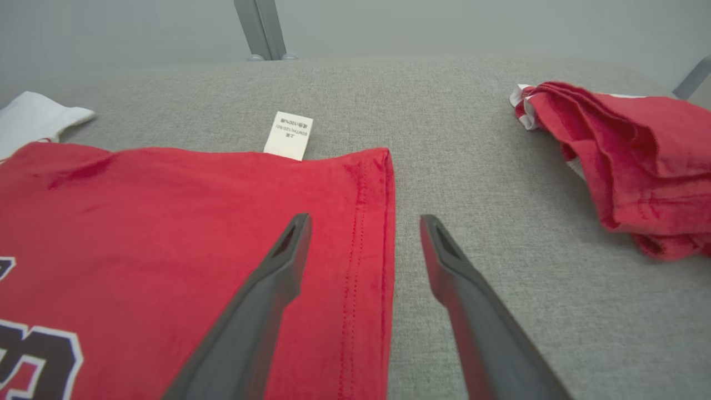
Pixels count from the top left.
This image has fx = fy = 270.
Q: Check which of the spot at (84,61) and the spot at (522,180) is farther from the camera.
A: The spot at (84,61).
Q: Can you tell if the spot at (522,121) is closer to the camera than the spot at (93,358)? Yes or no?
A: No.
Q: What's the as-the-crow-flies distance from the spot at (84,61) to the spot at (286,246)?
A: 823 millimetres.
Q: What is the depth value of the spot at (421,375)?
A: 119 millimetres.
